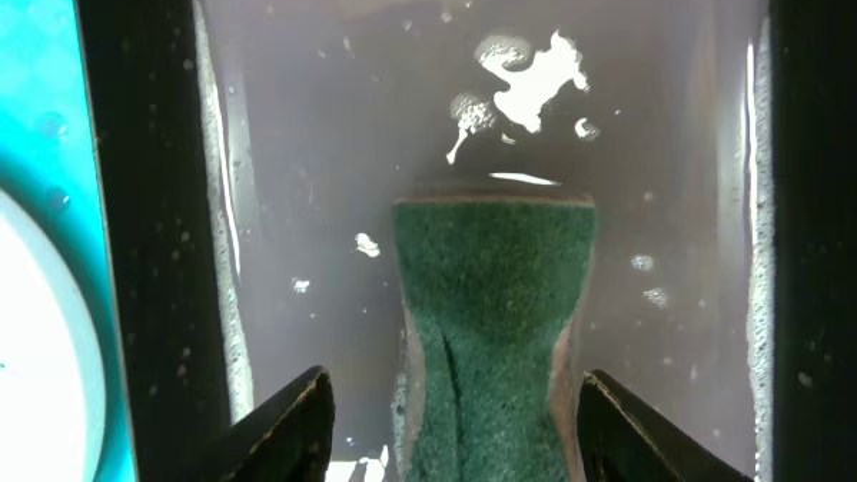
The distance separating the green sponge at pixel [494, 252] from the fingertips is 3 cm.
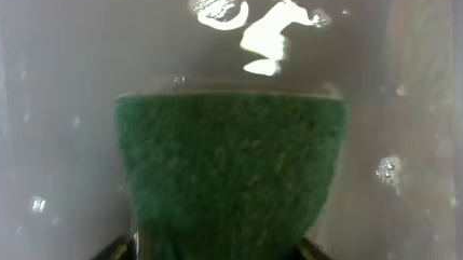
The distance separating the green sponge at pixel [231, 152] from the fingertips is 3 cm.
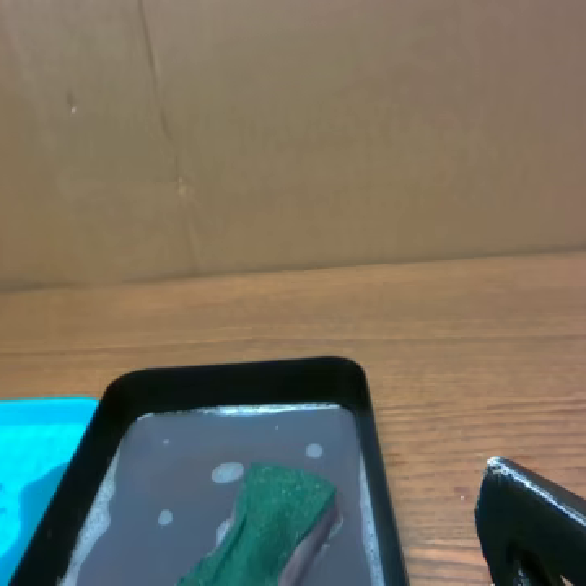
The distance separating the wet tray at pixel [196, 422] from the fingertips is 31 cm.
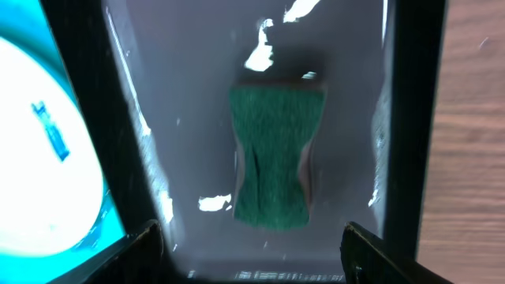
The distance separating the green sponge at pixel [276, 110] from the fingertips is 7 cm.
